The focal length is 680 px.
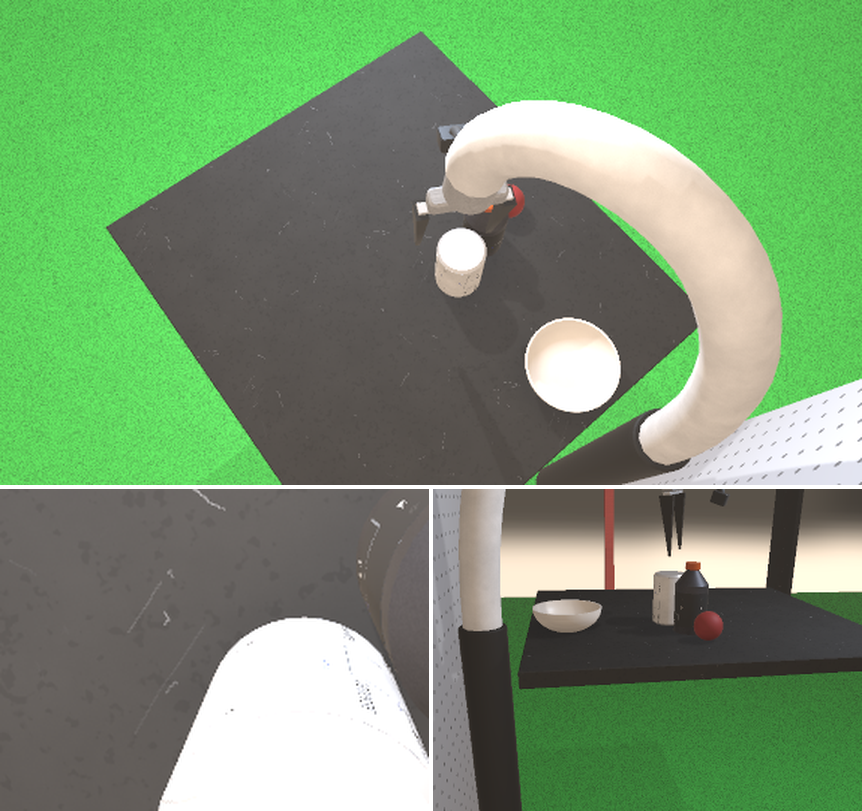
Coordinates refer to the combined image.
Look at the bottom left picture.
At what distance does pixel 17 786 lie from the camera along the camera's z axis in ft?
0.95

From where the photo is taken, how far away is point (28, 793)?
11.40 inches

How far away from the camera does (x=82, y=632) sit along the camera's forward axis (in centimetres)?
26.8

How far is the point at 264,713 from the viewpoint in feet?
0.51

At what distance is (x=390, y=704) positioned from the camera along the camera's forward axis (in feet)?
0.59
